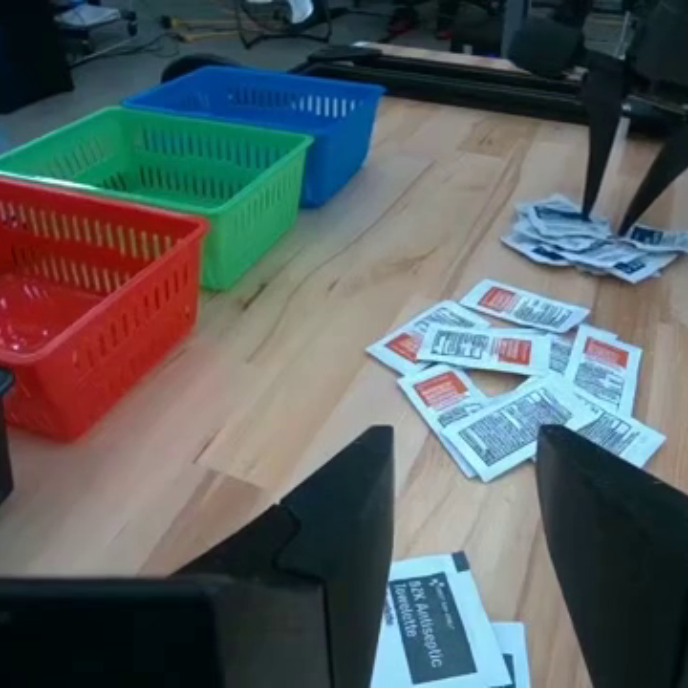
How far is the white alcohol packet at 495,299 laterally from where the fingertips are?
right 3.5 cm
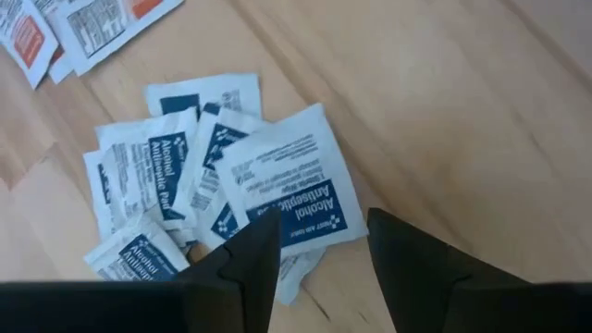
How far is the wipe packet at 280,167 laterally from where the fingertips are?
left 1.6 cm
